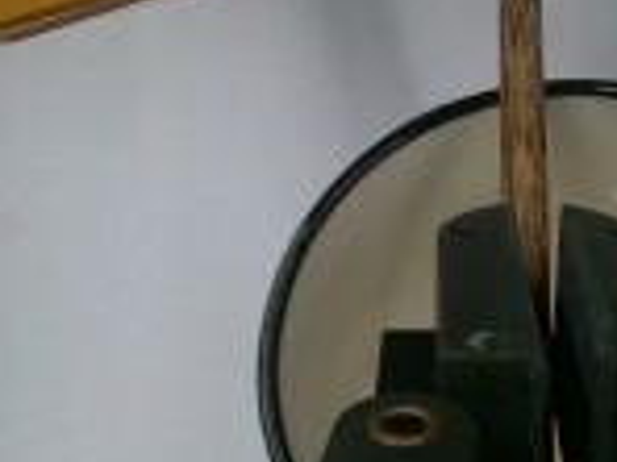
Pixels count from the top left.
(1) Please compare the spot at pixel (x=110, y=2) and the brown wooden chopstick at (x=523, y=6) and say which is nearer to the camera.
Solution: the brown wooden chopstick at (x=523, y=6)
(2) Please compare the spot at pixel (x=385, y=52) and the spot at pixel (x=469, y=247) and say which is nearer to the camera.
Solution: the spot at pixel (x=469, y=247)
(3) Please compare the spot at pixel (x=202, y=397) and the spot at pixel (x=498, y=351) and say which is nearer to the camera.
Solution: the spot at pixel (x=498, y=351)
